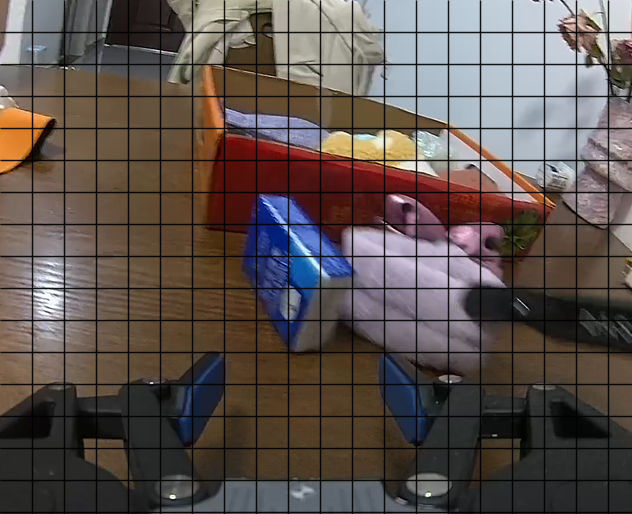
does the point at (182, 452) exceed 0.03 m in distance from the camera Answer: yes
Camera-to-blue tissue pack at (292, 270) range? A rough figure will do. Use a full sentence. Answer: Along the camera's viewing axis, the blue tissue pack at (292, 270) is 0.21 m out.
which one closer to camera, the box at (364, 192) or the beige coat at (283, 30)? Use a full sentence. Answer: Between the box at (364, 192) and the beige coat at (283, 30), the lens is nearest to the box.
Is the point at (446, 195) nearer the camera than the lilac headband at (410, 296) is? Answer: no
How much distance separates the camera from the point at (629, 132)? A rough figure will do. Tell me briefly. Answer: The scene depth at the point at (629, 132) is 0.59 m.
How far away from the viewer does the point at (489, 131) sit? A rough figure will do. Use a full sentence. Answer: The point at (489, 131) lies at roughly 1.14 m from the camera.
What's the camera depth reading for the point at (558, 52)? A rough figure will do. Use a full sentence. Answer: In camera coordinates, the point at (558, 52) has a depth of 0.88 m.
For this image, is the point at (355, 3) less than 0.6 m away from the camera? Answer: no
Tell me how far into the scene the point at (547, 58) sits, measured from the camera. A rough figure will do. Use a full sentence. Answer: Along the camera's viewing axis, the point at (547, 58) is 0.92 m out.
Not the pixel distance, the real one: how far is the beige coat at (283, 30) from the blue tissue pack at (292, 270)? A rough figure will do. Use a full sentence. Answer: The real-world distance between the beige coat at (283, 30) and the blue tissue pack at (292, 270) is approximately 0.99 m.
